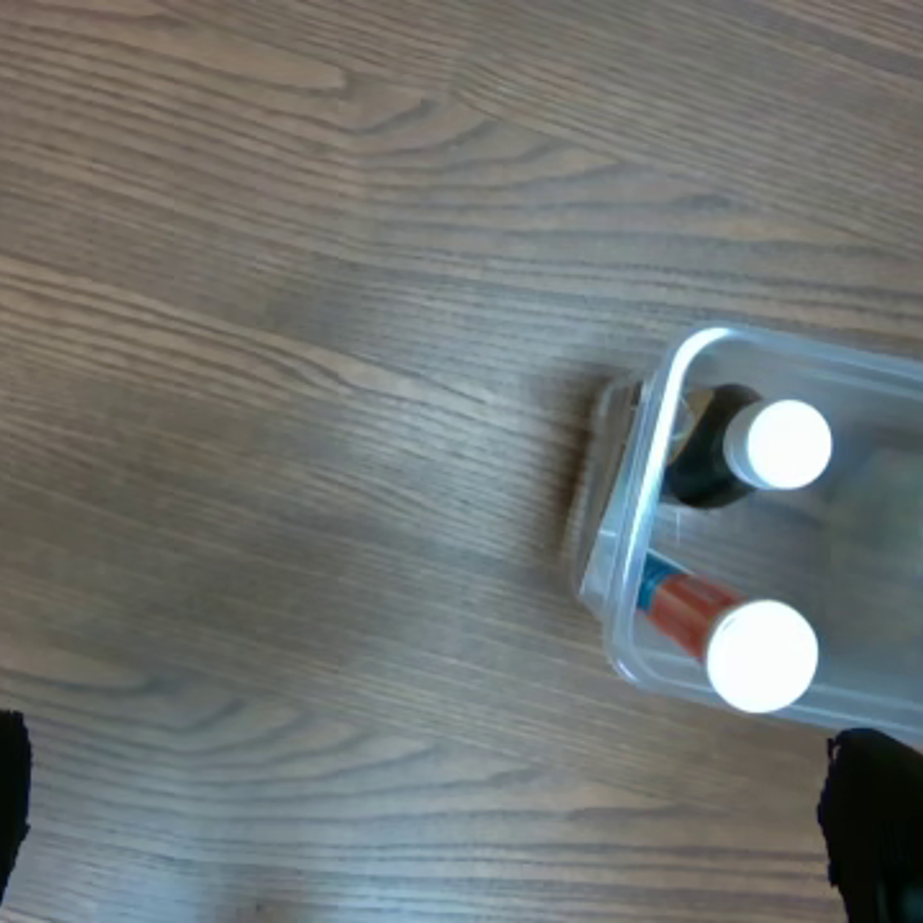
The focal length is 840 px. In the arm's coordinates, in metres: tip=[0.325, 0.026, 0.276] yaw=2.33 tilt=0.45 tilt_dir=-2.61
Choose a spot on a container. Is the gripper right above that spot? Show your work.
Container: pixel (834, 547)
Going straight down, the gripper lands at: (354, 527)
Gap right in the picture ~ 0.227 m
Gap up in the picture ~ -0.010 m
Picture right, in the arm's axes = (cos(yaw), sin(yaw)) = (cos(2.33), sin(2.33)) = (-0.688, 0.725)
Picture up, in the arm's axes = (-sin(yaw), cos(yaw)) = (-0.725, -0.688)
Move = gap right * picture right + gap up * picture up = 0.227 * (-0.688, 0.725) + (-0.010) * (-0.725, -0.688) = (-0.149, 0.171) m
Target = tip + move = (0.325, 0.026) + (-0.149, 0.171) = (0.176, 0.197) m
Length of the move = sqrt((-0.149)**2 + 0.171**2) = 0.227 m
Lined up (within 0.02 m)? 0.227 >= 0.02, so no
